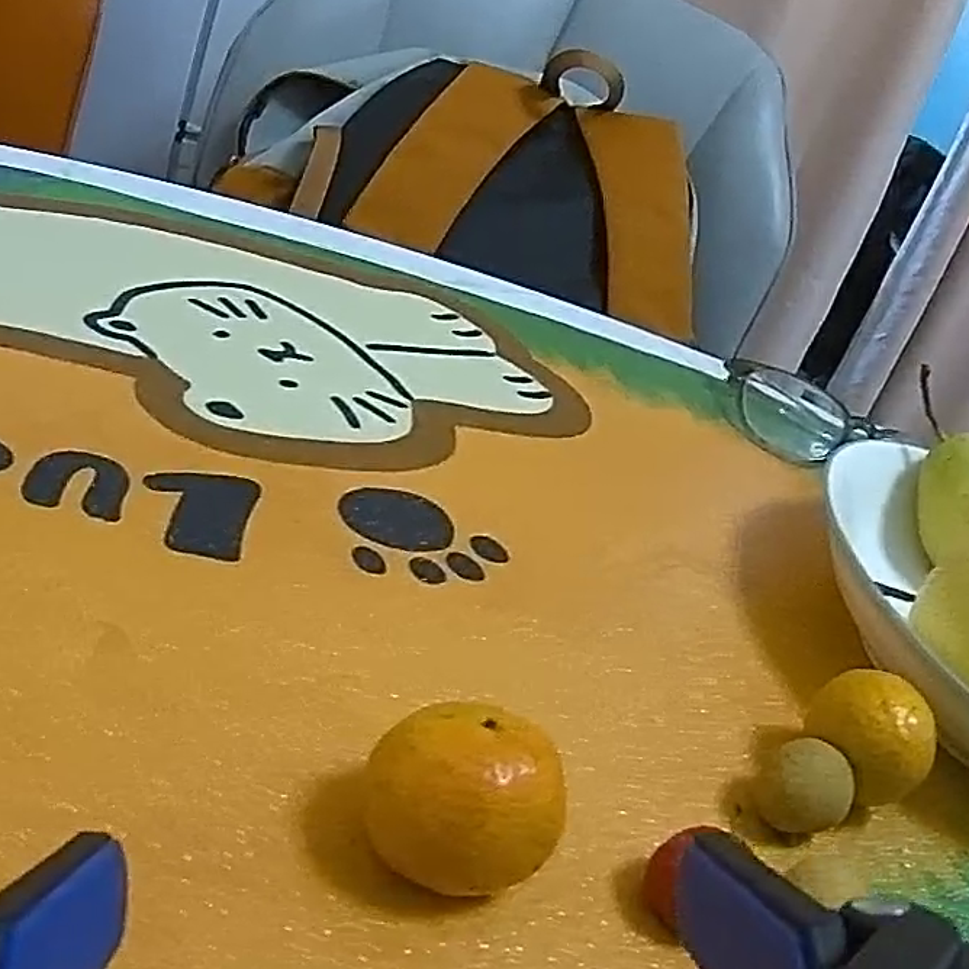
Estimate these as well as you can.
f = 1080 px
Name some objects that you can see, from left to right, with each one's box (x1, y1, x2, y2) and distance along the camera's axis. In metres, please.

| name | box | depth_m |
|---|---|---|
| black and brown backpack | [212, 51, 695, 341] | 0.734 |
| small yellow orange fruit | [363, 702, 566, 896] | 0.215 |
| small red fruit | [643, 827, 711, 934] | 0.241 |
| eyeglasses | [730, 360, 898, 467] | 0.498 |
| small yellow orange fruit | [805, 669, 937, 807] | 0.273 |

